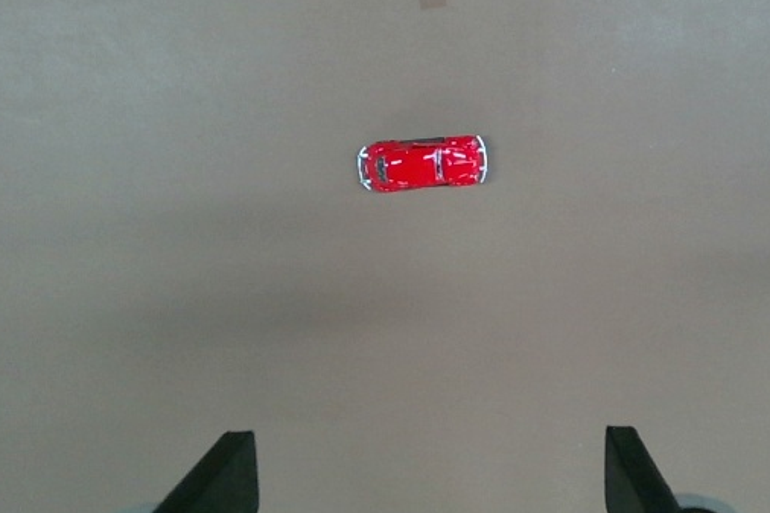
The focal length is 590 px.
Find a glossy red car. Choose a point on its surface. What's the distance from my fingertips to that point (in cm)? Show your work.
Where the fingertips would meet: pixel (434, 439), depth ~ 16.4 cm
Glossy red car: pixel (442, 160), depth ~ 52.4 cm
Forward = object depth - fingertip depth = 52.4 - 16.4 = 36.0 cm
Right of the fingertips ~ -1.6 cm
Down from the fingertips ~ -11.2 cm
Total distance = sqrt(forward**2 + right**2 + down**2) = sqrt(36.0**2 + (-1.6)**2 + (-11.2)**2) = 37.7 cm
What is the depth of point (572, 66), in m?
0.525
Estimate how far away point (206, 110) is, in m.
0.532
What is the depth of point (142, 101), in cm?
52.9
